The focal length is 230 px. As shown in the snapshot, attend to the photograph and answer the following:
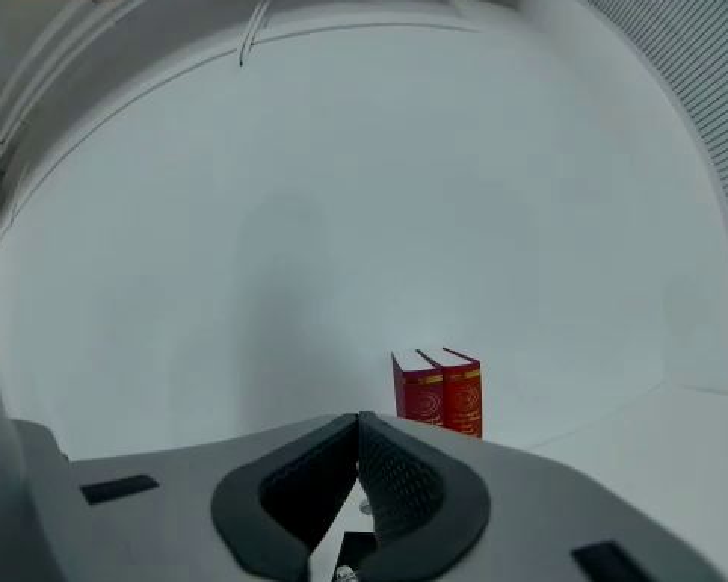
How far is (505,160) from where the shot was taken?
0.463 m

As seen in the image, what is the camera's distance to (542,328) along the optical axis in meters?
0.414

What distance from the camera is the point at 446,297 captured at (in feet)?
1.412

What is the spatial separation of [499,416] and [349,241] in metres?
0.476

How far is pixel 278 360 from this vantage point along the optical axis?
16.69 inches

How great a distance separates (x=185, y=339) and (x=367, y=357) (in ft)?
1.369

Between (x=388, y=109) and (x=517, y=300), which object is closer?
(x=517, y=300)

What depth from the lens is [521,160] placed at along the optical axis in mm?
462

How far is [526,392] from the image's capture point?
0.399m

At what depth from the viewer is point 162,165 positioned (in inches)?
19.61

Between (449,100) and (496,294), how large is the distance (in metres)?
0.519

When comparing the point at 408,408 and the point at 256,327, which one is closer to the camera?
the point at 408,408

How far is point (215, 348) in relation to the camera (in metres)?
0.430

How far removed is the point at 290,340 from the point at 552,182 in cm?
72.1

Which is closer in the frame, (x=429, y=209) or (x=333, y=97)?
(x=429, y=209)

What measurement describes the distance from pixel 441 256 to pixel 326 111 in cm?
46.4

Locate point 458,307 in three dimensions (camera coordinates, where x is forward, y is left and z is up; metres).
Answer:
(0.427, -0.185, -0.032)

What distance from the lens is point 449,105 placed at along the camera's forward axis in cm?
48.9

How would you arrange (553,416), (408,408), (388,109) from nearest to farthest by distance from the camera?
(408,408), (553,416), (388,109)

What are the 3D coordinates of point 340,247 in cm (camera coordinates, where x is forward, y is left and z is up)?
(44.9, 4.6, 8.8)

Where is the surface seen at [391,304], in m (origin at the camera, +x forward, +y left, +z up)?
(0.432, -0.053, -0.026)

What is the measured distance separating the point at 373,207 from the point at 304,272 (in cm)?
19.5

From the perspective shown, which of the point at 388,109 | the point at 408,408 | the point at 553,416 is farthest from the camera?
the point at 388,109
